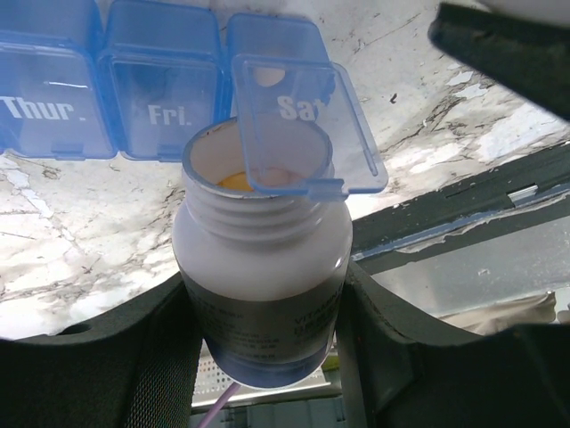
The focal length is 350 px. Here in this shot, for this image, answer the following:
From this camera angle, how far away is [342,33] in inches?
4.06

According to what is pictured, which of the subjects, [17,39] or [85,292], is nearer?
[17,39]

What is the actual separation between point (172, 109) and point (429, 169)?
13.9 centimetres

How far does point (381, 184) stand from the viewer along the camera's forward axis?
68 millimetres

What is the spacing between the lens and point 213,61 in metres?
0.081

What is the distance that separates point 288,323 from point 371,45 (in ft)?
0.287

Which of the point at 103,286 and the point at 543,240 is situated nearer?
the point at 103,286

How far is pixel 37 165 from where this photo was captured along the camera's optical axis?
13.5cm

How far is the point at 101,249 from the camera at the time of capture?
21.0 centimetres

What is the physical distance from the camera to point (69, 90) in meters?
0.081

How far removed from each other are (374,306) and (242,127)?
54 millimetres

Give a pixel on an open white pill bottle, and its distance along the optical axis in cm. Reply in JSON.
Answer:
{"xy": [263, 258], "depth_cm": 8.2}

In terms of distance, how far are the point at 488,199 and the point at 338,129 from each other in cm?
19.7

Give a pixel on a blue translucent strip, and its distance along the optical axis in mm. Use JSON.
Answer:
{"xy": [160, 106], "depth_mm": 89}

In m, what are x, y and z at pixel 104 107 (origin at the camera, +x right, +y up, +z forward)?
(-0.046, 0.028, 0.086)

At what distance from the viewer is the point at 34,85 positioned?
0.256 feet

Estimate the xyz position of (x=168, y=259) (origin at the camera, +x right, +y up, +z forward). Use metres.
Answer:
(-0.082, -0.028, 0.239)

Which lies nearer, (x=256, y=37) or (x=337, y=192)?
(x=337, y=192)

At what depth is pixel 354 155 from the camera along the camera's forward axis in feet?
0.233
